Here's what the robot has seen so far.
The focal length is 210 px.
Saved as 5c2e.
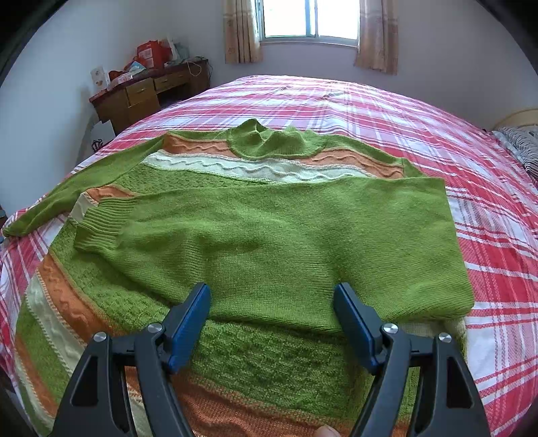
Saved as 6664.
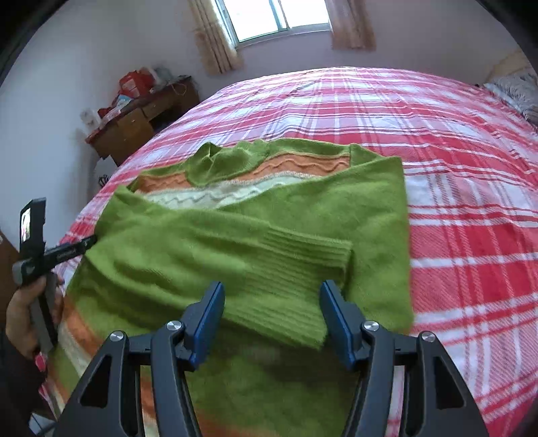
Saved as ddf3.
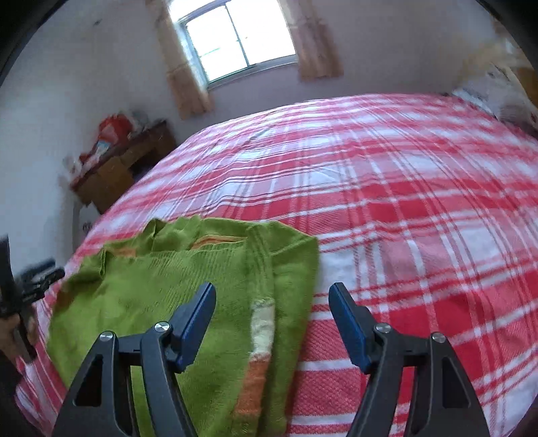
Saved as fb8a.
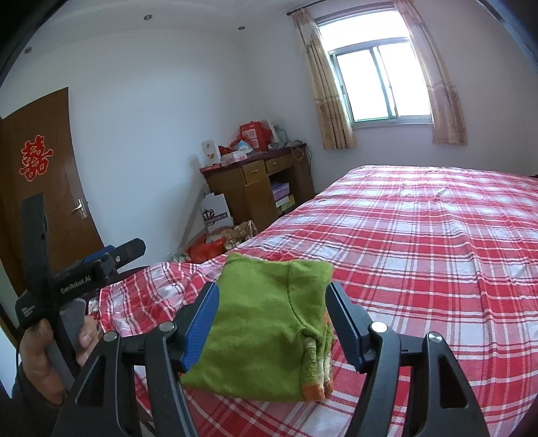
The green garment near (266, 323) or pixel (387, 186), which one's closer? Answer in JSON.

{"value": "green garment near (266, 323)"}

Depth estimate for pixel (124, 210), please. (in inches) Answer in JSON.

{"value_in": 52.5}

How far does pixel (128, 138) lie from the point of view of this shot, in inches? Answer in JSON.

{"value_in": 49.8}

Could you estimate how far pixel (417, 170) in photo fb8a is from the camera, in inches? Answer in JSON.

{"value_in": 37.3}

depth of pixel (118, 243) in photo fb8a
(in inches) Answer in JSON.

{"value_in": 51.8}

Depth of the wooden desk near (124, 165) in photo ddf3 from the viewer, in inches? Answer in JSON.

{"value_in": 54.2}

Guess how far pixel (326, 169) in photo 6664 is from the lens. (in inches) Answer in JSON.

{"value_in": 7.5}

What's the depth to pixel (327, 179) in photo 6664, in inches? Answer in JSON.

{"value_in": 6.8}

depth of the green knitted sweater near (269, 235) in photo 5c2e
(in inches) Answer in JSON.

{"value_in": 5.3}

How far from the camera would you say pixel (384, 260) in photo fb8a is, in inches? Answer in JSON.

{"value_in": 15.3}

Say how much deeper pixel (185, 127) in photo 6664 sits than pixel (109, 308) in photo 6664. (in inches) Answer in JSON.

{"value_in": 14.1}

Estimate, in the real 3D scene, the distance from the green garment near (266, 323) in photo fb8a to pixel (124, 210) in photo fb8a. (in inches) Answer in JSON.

{"value_in": 62.7}

